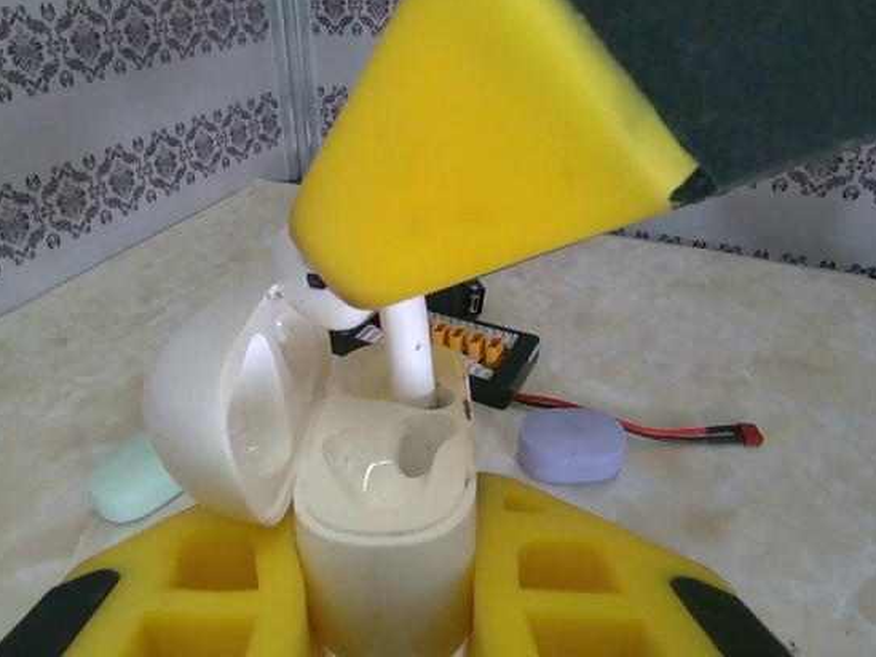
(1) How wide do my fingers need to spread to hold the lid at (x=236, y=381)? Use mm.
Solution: 20
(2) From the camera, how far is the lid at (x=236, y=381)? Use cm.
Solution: 6.5
